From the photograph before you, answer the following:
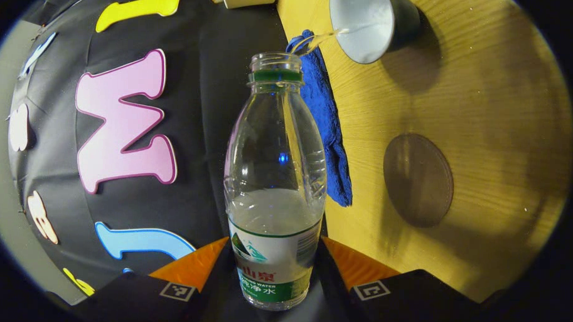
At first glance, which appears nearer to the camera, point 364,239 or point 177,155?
point 364,239

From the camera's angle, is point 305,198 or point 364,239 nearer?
point 305,198

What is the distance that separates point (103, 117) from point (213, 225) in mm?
397

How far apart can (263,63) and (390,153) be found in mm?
146

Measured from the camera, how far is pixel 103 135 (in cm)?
32.8

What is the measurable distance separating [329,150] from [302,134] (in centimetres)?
21.6

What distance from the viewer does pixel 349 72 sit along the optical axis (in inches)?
8.20

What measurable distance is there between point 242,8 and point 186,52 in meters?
0.237

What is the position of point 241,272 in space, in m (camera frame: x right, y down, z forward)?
(-0.026, 0.080, 0.107)

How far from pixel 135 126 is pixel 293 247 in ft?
1.456

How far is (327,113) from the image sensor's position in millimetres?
291

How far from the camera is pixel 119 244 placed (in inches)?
13.59

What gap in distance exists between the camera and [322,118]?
0.320 meters

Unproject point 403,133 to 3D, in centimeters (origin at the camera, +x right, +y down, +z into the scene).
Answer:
(9.8, -2.4, 14.8)

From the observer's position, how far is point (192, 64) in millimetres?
387

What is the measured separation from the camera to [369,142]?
0.694ft

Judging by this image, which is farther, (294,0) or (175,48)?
(175,48)

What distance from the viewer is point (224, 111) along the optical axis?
16.37 inches

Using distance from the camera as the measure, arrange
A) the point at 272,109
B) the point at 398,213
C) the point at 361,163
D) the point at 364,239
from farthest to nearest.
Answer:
the point at 364,239 → the point at 361,163 → the point at 398,213 → the point at 272,109

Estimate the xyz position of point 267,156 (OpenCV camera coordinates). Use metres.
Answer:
(-0.009, -0.002, 0.090)

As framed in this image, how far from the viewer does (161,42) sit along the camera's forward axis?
35.4 centimetres

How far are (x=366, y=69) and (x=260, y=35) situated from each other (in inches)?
15.67

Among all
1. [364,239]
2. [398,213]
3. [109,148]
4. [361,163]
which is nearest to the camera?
[398,213]
